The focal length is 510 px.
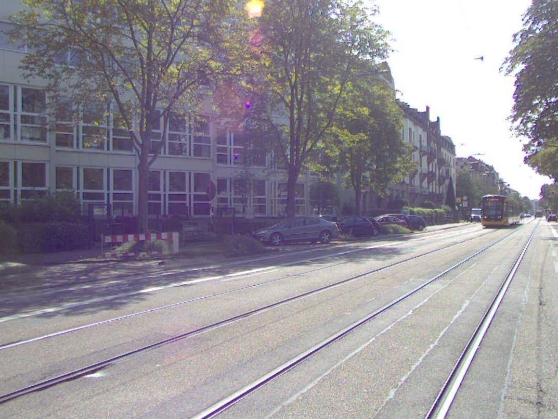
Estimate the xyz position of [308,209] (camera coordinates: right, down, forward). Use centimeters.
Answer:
(277, -1, 5205)

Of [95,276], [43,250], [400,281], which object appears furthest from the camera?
[43,250]

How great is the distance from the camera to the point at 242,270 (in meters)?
12.4

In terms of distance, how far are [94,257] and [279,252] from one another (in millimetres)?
6594

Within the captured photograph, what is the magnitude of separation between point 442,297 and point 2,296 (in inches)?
297

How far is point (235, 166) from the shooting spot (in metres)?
39.7

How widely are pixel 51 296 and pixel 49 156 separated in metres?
19.5

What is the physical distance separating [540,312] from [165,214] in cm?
2075

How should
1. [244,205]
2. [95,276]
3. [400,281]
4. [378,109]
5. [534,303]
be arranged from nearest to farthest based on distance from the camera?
[534,303], [400,281], [95,276], [244,205], [378,109]

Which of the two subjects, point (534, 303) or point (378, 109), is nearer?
point (534, 303)

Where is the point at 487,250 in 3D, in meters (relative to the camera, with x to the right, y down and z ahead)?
(7.52, 1.44, 19.70)

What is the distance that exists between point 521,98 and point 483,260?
20856 millimetres

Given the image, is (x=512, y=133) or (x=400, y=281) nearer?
(x=400, y=281)

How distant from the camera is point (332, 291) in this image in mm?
9323

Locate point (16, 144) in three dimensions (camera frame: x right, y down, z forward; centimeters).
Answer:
(-1334, -315, 2474)

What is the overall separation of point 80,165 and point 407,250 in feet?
62.6

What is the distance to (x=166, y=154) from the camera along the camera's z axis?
31832mm

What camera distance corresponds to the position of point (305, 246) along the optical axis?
2232 cm

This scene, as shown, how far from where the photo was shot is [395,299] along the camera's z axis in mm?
8506

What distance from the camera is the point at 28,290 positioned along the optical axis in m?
9.25

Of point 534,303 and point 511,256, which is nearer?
point 534,303

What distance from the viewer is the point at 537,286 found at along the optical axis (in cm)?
1021

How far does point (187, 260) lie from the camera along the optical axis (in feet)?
50.5
